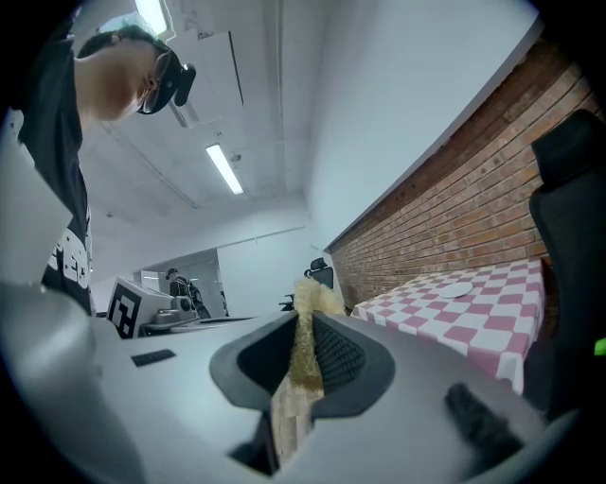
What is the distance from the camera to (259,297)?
9.925 feet

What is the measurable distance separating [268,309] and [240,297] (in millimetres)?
688

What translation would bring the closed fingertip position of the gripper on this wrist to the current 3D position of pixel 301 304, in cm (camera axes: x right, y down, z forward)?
(0.5, -0.3, 0.3)

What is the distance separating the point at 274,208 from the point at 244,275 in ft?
5.79

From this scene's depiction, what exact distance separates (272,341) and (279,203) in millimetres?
3638

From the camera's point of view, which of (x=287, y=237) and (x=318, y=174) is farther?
(x=287, y=237)

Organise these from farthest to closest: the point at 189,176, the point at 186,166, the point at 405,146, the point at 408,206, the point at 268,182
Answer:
1. the point at 268,182
2. the point at 189,176
3. the point at 186,166
4. the point at 408,206
5. the point at 405,146

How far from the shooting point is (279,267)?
320.3 cm

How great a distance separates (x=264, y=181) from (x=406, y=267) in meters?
3.11

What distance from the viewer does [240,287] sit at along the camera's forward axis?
303.2 cm

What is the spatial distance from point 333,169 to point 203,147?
85.19 inches

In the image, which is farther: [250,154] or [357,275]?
[250,154]

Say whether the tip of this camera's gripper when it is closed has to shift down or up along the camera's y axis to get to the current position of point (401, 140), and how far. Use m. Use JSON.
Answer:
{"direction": "up", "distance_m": 0.669}

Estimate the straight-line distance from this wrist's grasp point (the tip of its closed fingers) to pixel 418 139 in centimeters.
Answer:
97.3

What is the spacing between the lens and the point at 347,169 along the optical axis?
136.8cm

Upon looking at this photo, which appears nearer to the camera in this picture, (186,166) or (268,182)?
(186,166)

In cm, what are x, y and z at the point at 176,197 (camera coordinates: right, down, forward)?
(-309.7, -112.0, 268.8)

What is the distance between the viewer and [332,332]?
0.260ft

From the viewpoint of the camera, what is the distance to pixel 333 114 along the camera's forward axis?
47.81 inches

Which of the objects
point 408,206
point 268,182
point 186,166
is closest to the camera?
point 408,206

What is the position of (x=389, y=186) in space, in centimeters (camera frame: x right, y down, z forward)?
(60.2, -40.2, 88.8)

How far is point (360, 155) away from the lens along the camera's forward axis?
1089 millimetres

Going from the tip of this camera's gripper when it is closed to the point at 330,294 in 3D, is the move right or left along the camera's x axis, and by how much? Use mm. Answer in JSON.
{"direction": "right", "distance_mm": 30}

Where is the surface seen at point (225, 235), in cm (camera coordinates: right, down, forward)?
(-191.4, -17.9, 321.5)

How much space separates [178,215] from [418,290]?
16.120 feet

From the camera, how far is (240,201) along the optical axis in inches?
134.24

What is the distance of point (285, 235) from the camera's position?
336.6 cm
